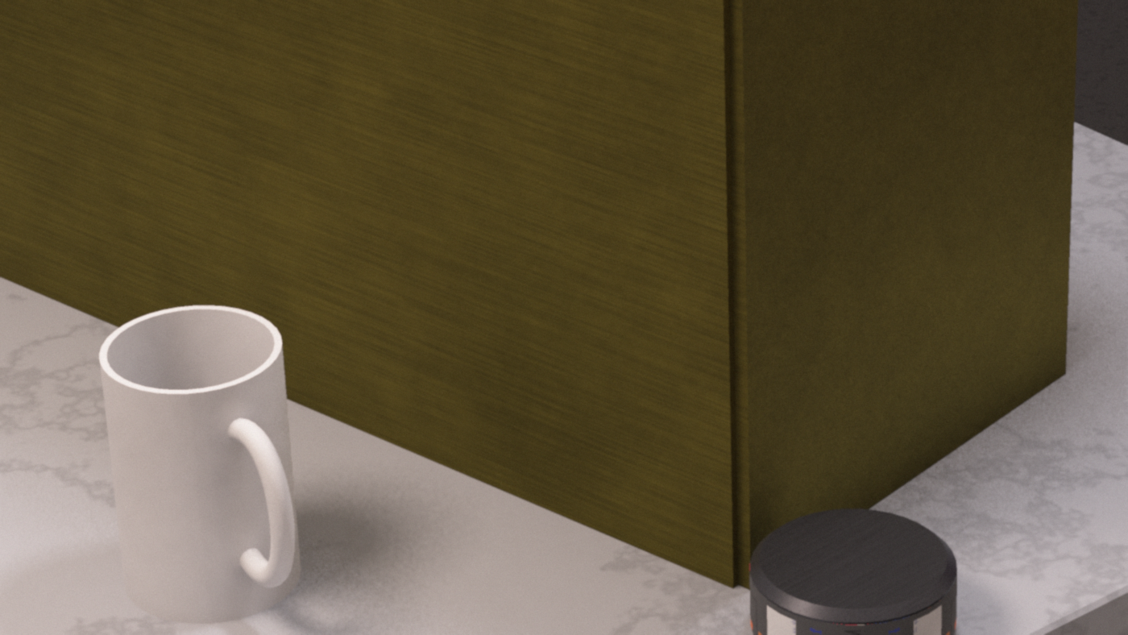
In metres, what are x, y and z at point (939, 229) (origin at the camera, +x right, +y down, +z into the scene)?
(0.162, -0.038, 1.571)

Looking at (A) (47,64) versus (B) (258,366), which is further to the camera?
(A) (47,64)

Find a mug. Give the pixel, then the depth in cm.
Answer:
(201,462), 149.6 cm

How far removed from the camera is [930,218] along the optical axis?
156.2cm

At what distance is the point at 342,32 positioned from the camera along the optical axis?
1.571 meters

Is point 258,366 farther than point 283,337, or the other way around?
point 283,337

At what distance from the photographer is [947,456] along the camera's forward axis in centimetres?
163.1

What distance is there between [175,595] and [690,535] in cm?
21.9

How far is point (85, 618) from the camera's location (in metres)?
1.539

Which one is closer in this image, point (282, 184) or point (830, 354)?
point (830, 354)

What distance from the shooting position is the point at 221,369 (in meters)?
1.556

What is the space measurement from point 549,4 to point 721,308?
5.58 inches

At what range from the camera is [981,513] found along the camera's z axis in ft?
5.207

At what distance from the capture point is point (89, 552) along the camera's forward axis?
5.203 ft

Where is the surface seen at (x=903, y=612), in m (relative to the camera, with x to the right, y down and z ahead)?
(0.136, 0.119, 1.462)

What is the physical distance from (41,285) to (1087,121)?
1.970 m

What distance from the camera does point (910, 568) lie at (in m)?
1.485

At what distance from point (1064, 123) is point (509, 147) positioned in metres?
0.265
